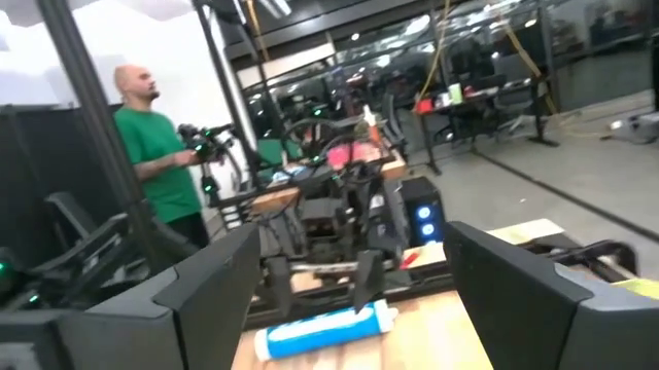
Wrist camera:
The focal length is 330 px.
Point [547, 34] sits 404 centimeters from the camera.
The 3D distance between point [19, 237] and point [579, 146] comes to 487 centimeters.
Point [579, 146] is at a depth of 352 centimeters.
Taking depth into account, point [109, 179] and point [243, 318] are 60 centimeters apart.
